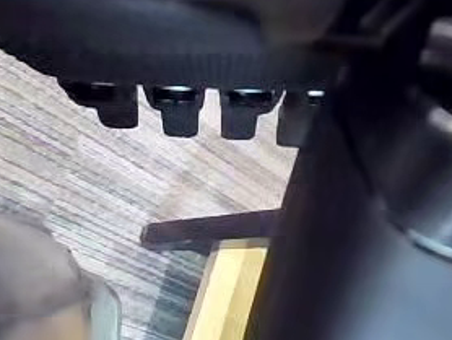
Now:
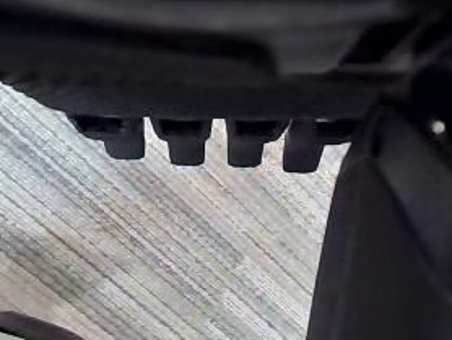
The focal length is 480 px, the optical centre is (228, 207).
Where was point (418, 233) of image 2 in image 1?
on the gripper
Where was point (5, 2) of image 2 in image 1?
on the gripper
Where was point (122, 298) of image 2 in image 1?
out of view
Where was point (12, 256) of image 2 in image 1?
out of view
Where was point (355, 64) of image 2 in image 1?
on the gripper
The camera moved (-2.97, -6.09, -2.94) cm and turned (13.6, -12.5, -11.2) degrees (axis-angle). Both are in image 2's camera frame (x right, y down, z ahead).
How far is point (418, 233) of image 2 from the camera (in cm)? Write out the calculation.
In image 1: it moves with the camera, so can't triangulate
Depth by eye: about 4.5 cm
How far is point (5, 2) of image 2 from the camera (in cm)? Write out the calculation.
In image 1: it moves with the camera, so can't triangulate
Depth by eye: about 4.6 cm
